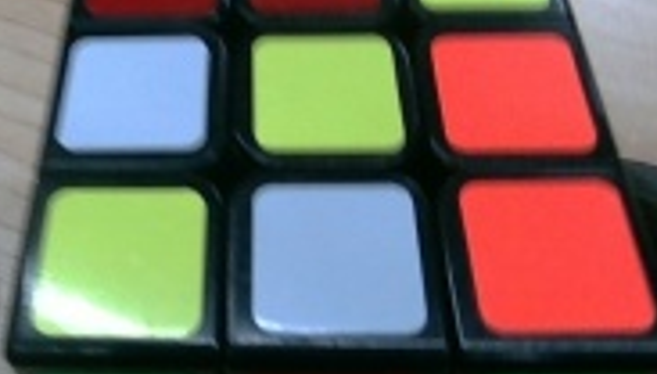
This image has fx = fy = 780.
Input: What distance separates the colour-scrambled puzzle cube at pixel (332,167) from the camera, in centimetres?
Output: The depth is 6.7 cm.
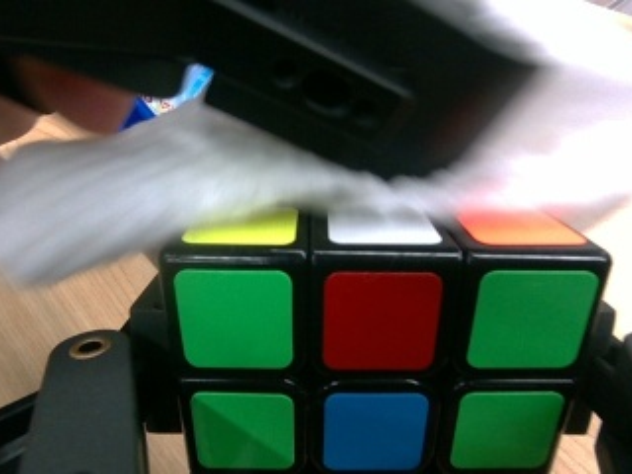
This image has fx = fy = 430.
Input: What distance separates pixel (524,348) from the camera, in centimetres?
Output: The depth is 5.6 cm.
